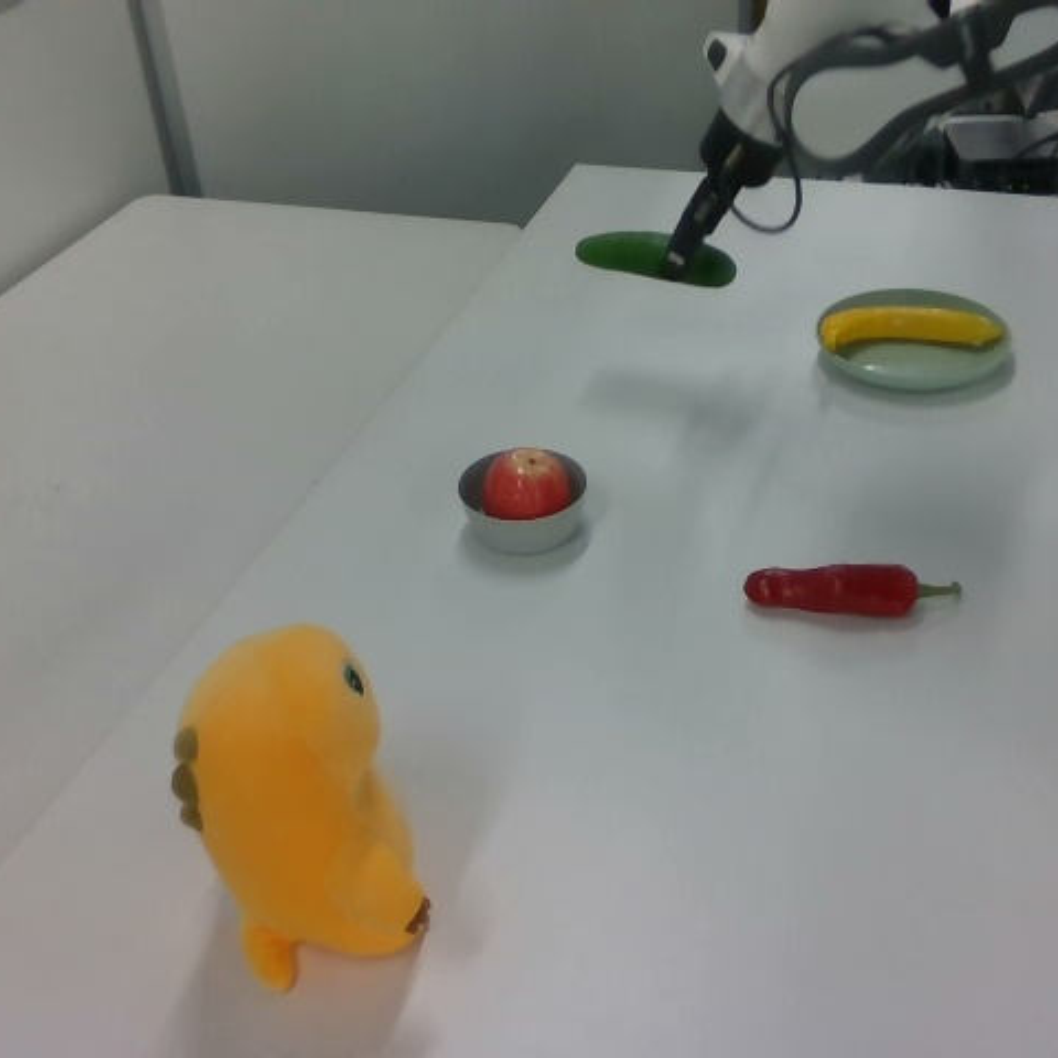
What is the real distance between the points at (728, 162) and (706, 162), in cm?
2.5
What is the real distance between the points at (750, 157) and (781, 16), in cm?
13.0
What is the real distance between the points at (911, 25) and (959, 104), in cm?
12.8
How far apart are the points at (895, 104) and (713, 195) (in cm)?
25.6
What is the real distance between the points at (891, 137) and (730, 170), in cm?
21.5
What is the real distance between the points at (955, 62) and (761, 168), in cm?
26.0
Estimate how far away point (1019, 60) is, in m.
0.95
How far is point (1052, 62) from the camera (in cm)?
94.8
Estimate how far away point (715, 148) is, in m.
1.22
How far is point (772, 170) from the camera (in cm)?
123.0
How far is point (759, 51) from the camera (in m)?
1.15
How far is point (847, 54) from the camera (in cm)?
102.5
